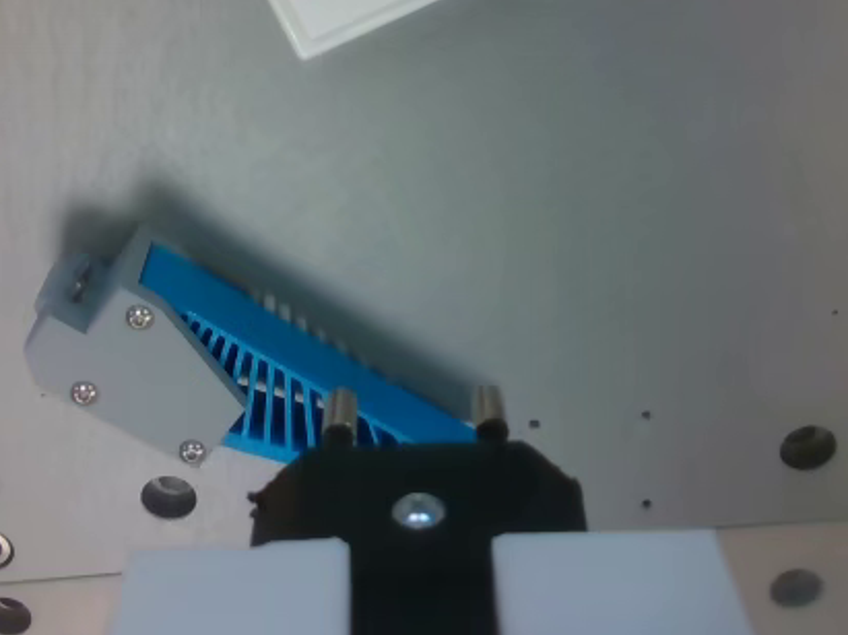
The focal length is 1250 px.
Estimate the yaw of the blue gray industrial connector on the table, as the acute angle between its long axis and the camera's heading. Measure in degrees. About 51°
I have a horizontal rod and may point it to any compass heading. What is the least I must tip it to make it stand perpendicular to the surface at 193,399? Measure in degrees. About 87°
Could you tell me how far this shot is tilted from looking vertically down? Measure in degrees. About 31°
